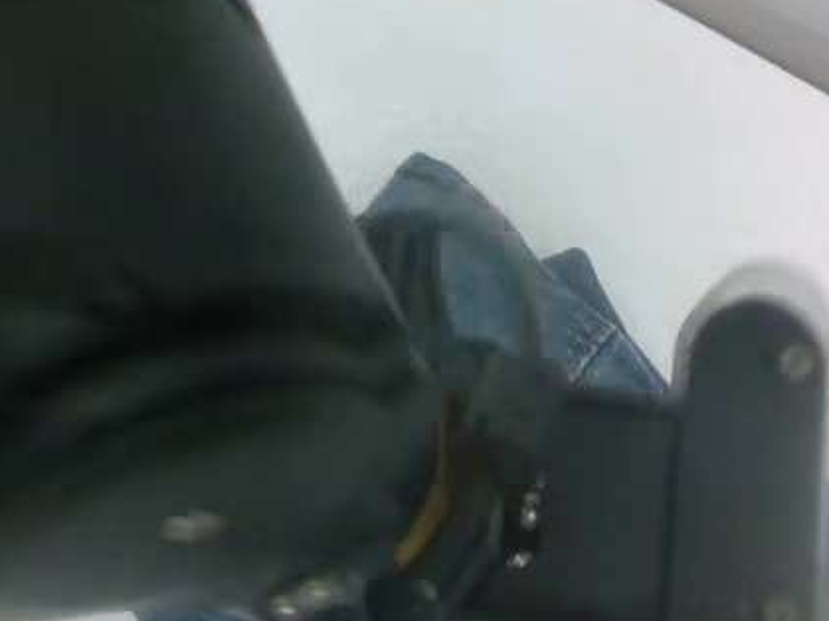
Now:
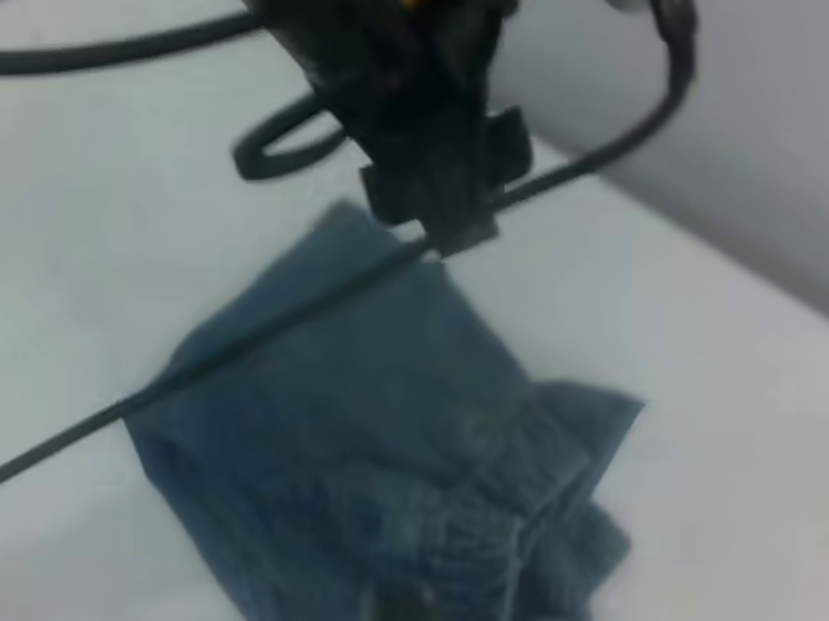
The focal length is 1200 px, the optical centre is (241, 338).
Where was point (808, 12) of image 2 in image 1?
out of view
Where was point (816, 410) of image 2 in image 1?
out of view
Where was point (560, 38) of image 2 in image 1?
out of view
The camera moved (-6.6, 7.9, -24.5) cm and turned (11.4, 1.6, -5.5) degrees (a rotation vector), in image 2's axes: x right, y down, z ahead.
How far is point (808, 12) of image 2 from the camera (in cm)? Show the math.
Match in image 1: out of view, so can't triangulate
Estimated depth ~ 64.2 cm
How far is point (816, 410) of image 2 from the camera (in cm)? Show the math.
Match in image 1: out of view, so can't triangulate
Estimated depth ~ 70.4 cm
